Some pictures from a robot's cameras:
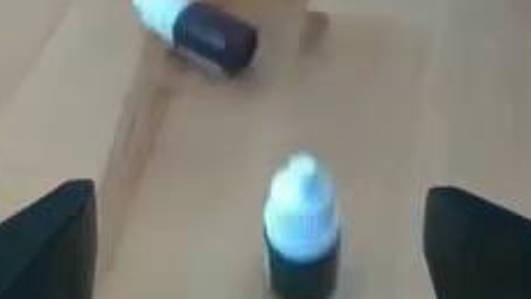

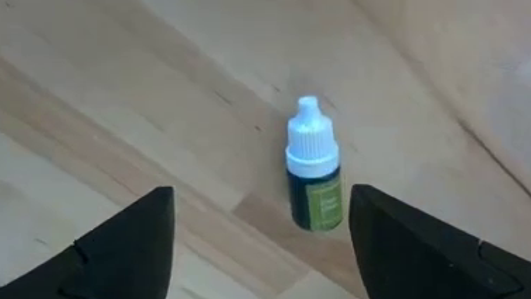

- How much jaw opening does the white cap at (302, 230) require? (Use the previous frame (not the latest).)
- It's about 1.6 cm across.
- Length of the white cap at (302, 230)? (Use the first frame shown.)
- Roughly 2.5 cm.
